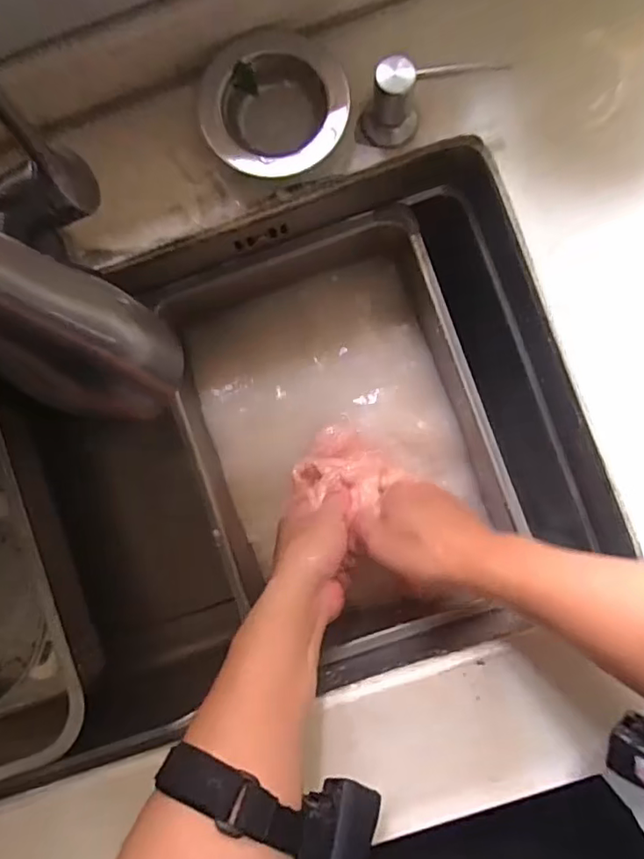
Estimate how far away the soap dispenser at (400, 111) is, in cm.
38.5
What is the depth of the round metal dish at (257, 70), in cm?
41.0
